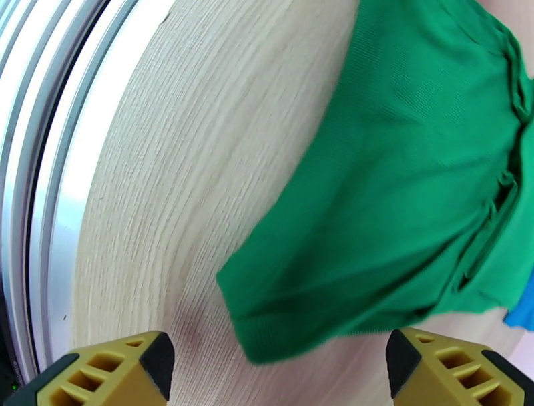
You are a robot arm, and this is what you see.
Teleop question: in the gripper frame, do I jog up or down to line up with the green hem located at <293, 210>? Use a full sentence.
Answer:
In the gripper's own frame, pointing straight at the green hem located at <293, 210> requires the gripper to move up.
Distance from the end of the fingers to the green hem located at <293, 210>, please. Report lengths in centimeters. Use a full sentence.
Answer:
The green hem located at <293, 210> sits 6.3 cm from the gripper's fingertips.
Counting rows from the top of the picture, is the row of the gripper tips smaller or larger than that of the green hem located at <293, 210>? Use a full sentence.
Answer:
The row number is larger for the gripper tips.
